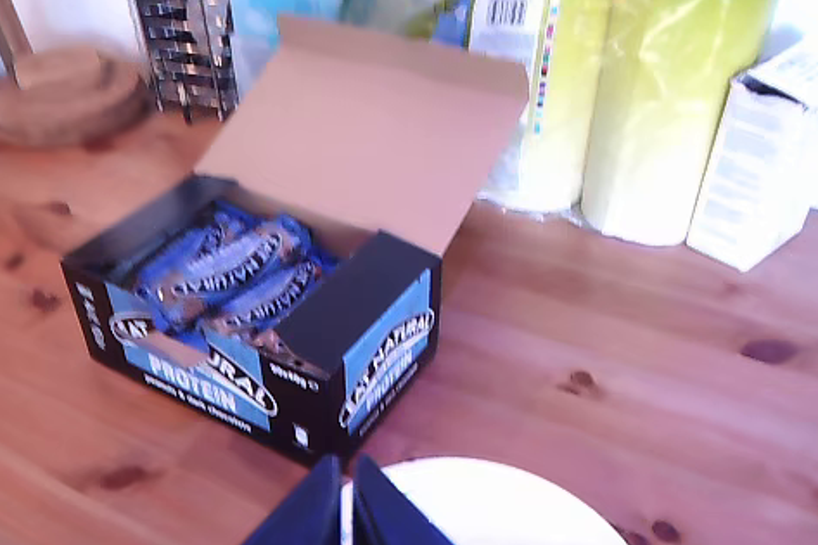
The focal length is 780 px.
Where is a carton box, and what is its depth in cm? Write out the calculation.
Position in the image: (369, 137)
Endpoints: (198, 411), (380, 34)
Apparent size = √((380 − 198)² + (411 − 34)²) = 419 px
Real size ≈ 32.8 cm
Depth = focal length × real size ÷ apparent size = 780 × 32.8 ÷ 419 = 61.1 cm
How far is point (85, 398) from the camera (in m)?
0.569
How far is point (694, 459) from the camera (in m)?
0.493
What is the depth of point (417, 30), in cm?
72.6
